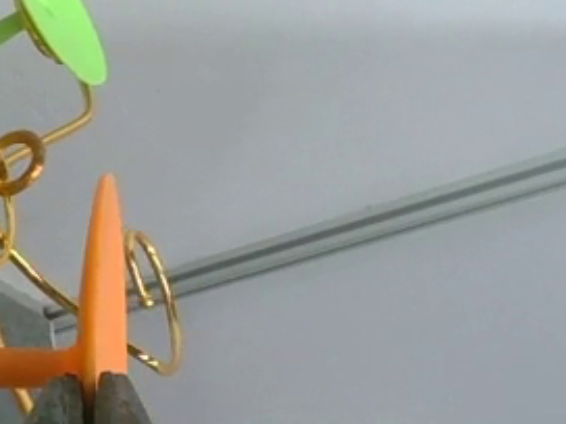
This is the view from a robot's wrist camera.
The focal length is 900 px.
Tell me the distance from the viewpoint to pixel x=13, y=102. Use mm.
684 mm

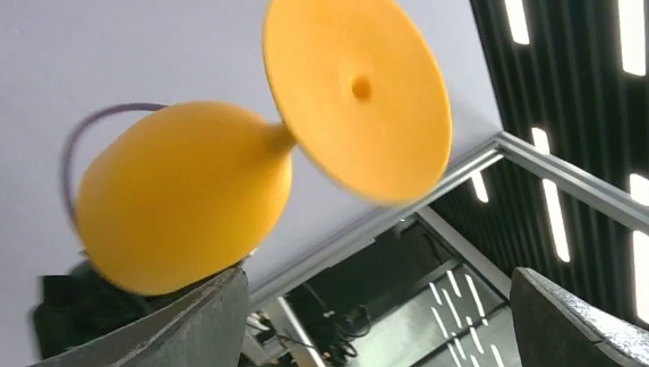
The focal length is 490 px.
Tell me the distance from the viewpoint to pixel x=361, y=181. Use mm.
142 mm

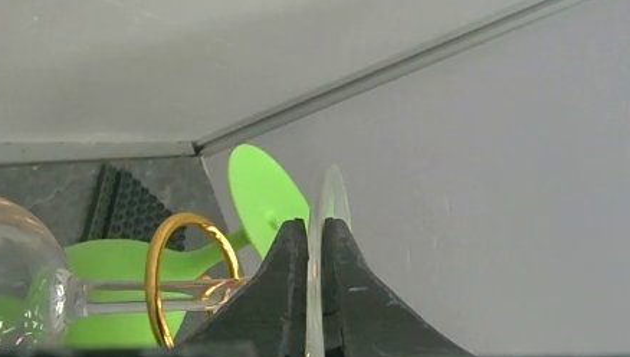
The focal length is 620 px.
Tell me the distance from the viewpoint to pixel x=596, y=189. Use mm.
854 mm

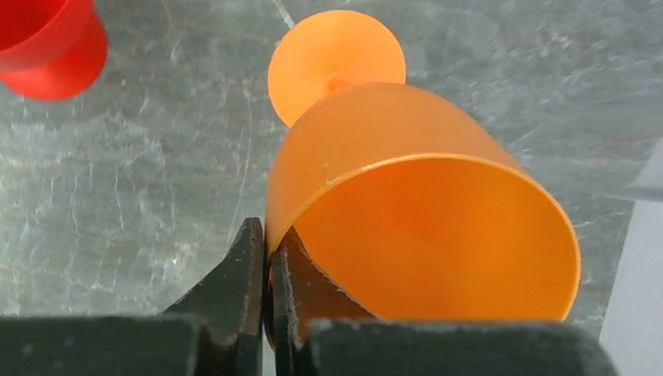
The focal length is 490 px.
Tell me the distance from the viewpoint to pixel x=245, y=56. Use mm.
352 mm

